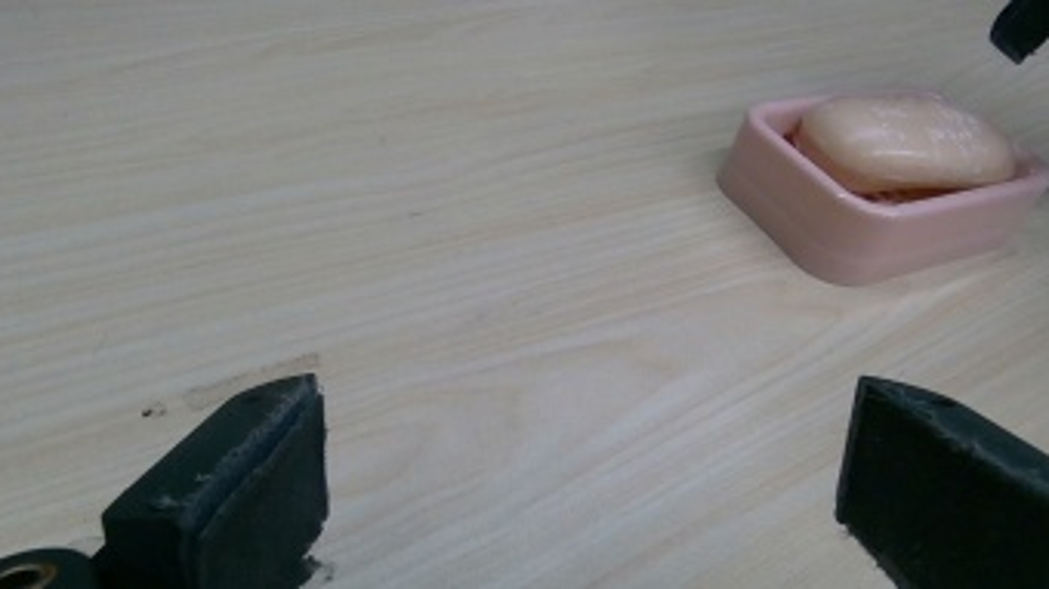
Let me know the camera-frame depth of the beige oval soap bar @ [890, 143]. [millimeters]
~263mm

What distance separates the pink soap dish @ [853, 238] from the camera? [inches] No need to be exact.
~10in

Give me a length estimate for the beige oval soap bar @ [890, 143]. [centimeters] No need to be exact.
~9cm

